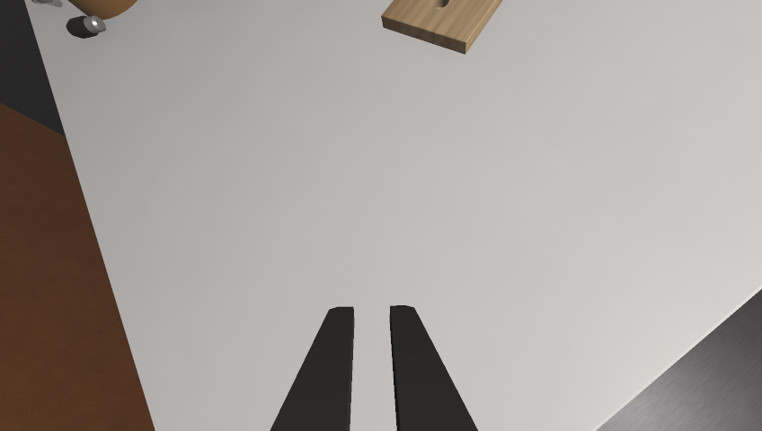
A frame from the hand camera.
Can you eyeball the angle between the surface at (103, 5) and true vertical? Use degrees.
5 degrees.

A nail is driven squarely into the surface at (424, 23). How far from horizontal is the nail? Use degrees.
88 degrees.

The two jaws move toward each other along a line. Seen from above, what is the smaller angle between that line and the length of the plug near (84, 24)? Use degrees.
2 degrees.

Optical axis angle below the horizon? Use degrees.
67 degrees.

